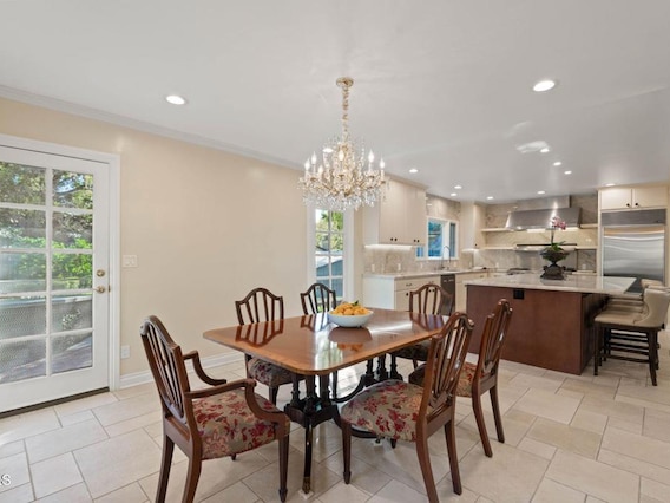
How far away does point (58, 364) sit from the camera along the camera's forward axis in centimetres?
287

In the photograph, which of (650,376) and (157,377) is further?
(650,376)

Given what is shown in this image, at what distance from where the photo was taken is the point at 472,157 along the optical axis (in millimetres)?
4274

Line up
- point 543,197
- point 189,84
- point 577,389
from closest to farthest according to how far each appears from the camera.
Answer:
point 189,84, point 577,389, point 543,197

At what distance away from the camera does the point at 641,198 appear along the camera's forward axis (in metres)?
5.60

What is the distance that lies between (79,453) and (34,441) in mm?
424

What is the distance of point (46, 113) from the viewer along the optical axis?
2.77 metres

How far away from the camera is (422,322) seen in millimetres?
2529

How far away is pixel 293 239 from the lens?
447 cm

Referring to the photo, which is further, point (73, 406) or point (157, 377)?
point (73, 406)

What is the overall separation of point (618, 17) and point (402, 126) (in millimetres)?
1704

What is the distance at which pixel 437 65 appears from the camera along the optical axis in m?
2.18

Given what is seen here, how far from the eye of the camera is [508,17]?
1744 mm

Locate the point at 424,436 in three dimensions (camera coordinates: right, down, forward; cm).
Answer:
(42, 87, 164)

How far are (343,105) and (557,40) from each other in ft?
4.48

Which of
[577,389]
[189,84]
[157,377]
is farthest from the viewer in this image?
[577,389]

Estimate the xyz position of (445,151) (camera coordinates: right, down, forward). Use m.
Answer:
(1.28, -1.15, 4.04)

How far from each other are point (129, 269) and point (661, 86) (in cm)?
439

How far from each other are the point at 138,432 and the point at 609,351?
4605 millimetres

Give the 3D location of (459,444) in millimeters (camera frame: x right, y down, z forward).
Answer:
(794, 1230, 2227)

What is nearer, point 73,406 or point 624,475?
point 624,475

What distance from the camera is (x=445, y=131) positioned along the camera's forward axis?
3368mm

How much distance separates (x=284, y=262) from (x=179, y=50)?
106 inches
